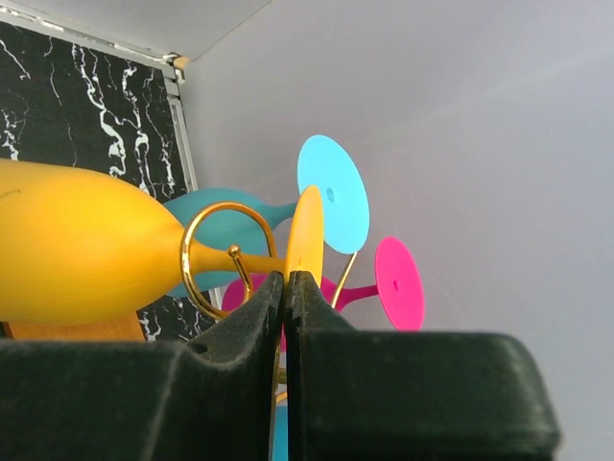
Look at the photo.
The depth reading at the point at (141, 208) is 169 millimeters.
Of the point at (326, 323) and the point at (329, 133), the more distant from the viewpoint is the point at (329, 133).
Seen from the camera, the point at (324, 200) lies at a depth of 228 millimeters.
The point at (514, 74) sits 353 millimeters from the camera.
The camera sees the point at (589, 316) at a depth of 328 millimeters.
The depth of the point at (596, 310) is 325 millimeters.
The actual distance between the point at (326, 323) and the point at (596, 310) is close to 345 millimeters.
